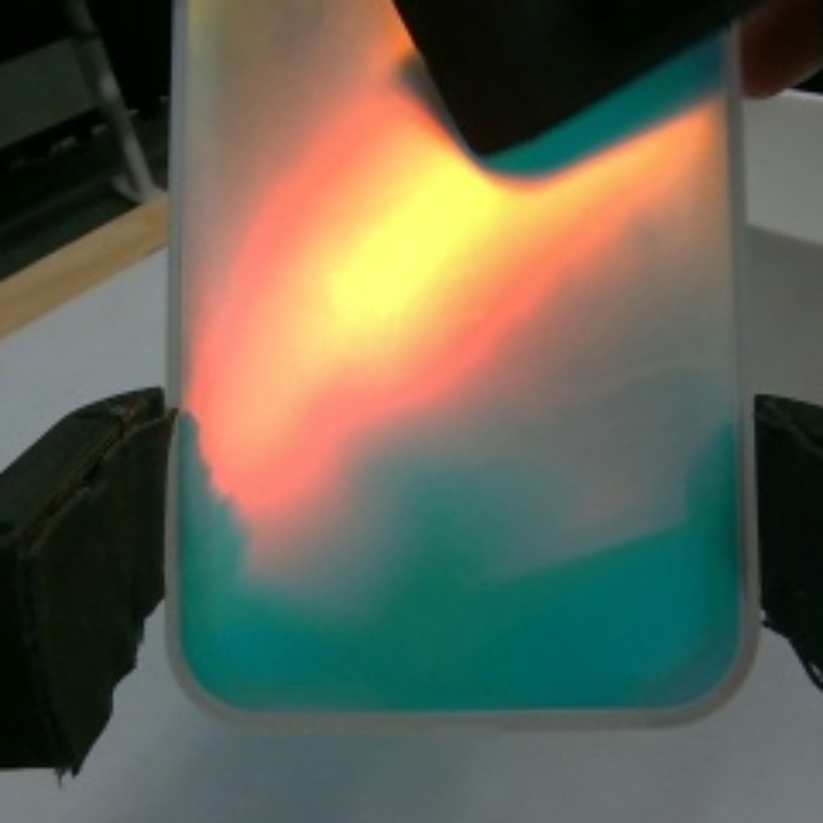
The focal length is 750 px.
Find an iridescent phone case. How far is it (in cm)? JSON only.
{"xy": [461, 557], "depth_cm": 8.6}
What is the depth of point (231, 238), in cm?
8.8
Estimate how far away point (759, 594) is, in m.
0.091
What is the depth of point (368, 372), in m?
0.087
